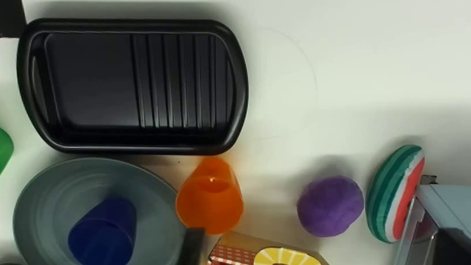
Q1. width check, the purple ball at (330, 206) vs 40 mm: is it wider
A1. Yes.

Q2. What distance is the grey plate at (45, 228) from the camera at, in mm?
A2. 587

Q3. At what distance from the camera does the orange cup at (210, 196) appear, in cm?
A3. 54.9

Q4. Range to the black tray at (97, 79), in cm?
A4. 49.7

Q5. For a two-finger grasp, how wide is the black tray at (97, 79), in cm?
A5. 15.1

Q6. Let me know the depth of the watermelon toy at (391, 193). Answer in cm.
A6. 50.1

